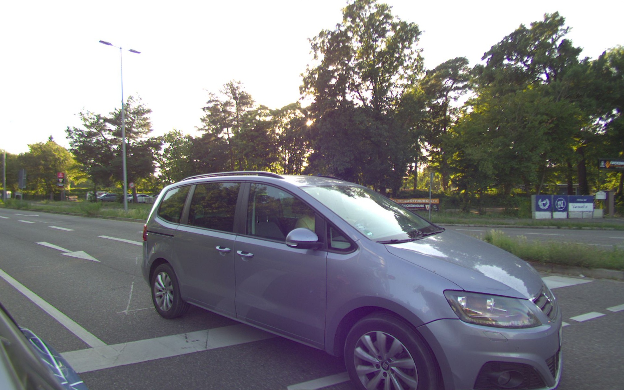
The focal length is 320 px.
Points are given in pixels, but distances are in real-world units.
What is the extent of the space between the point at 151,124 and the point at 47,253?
42.6 meters

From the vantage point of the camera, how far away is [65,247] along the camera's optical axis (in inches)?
368

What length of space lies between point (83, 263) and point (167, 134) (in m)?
73.8

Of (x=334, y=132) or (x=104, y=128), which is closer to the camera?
(x=334, y=132)

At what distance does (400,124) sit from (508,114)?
745 cm

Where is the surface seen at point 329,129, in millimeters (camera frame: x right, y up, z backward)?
(1631, 4565, -23659)

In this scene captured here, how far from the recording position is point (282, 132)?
59.6m

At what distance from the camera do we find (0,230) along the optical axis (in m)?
14.3

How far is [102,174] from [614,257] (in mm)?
47955

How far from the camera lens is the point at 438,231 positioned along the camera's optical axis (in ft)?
10.5

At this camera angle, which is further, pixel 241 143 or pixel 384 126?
pixel 241 143

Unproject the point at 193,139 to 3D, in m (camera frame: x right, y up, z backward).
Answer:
(-21.28, 9.82, -60.81)

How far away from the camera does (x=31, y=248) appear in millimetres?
9385

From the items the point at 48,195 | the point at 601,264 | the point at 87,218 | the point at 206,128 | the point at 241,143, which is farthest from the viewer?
the point at 48,195

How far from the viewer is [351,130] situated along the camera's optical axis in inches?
982

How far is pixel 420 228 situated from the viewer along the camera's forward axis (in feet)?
11.2

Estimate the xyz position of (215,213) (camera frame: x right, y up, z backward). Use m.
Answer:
(-0.96, -0.20, -3.42)

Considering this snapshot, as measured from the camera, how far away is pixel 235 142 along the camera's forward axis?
52.6 metres

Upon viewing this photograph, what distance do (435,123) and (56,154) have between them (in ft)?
252

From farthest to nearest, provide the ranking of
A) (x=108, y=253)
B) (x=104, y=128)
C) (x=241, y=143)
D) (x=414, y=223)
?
(x=241, y=143) > (x=104, y=128) > (x=108, y=253) > (x=414, y=223)

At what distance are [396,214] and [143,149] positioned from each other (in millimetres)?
51966

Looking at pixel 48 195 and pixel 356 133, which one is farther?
pixel 48 195

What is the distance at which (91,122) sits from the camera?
44.5 m
